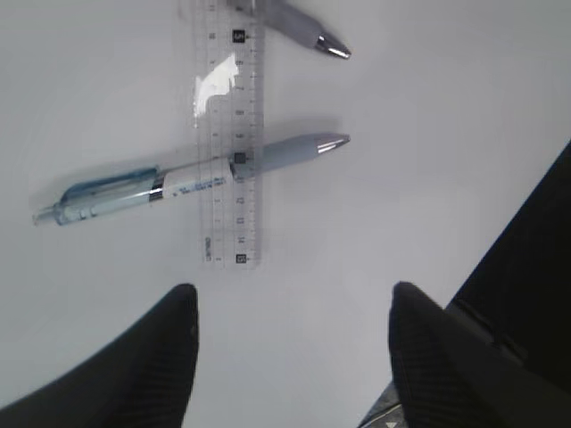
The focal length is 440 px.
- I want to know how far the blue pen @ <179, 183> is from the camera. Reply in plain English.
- The blue pen @ <179, 183> appears at a camera distance of 197mm.
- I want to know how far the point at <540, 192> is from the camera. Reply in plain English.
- The point at <540, 192> appears at a camera distance of 218mm.
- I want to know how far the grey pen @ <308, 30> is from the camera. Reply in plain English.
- The grey pen @ <308, 30> appears at a camera distance of 178mm.
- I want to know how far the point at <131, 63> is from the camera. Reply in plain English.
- The point at <131, 63> appears at a camera distance of 185mm.
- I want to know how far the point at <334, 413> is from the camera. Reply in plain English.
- The point at <334, 413> appears at a camera distance of 262mm.
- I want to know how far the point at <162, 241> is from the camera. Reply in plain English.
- The point at <162, 241> appears at a camera distance of 214mm.
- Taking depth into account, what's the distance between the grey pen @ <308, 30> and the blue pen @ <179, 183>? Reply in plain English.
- The actual distance between the grey pen @ <308, 30> and the blue pen @ <179, 183> is close to 85mm.
